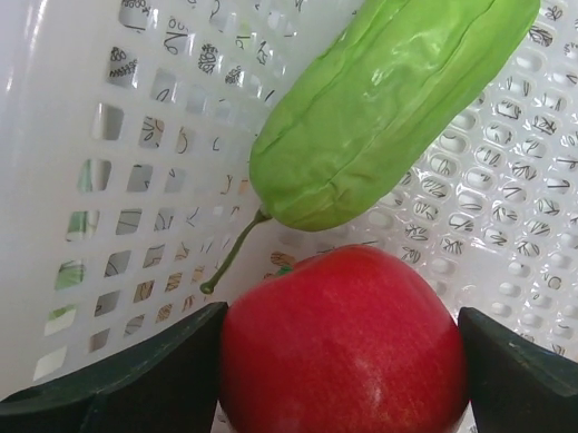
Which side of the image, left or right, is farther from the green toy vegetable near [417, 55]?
left

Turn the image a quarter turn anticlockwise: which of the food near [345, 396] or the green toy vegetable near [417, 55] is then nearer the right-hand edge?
the food

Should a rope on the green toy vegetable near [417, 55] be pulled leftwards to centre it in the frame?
yes

